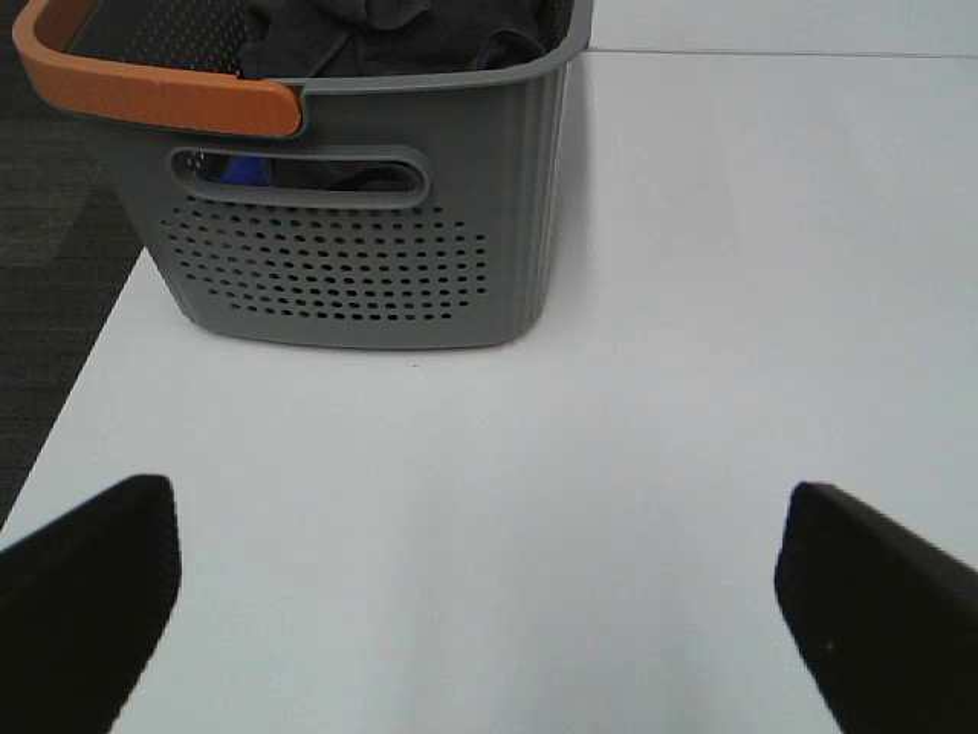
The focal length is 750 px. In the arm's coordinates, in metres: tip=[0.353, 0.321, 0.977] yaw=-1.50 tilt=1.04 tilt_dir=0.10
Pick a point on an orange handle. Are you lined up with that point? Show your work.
Orange handle: at (155, 97)
Going straight down, the gripper lands: below the image
Error right in the image ~ -0.142 m
Error up in the image ~ 0.229 m
Image right, in the arm's axes = (cos(yaw), sin(yaw)) = (cos(-1.50), sin(-1.50)) = (0.071, -0.997)
Image up, in the arm's axes = (-sin(yaw), cos(yaw)) = (0.997, 0.071)
Move = error right * image right + error up * image up = -0.142 * (0.071, -0.997) + 0.229 * (0.997, 0.071) = (0.218, 0.158) m
New position = tip + move = (0.353, 0.321) + (0.218, 0.158) = (0.571, 0.479) m
Length of the move = sqrt(0.218**2 + 0.158**2) = 0.269 m
Lined up (within 0.02 m)? 0.269 >= 0.02, so no
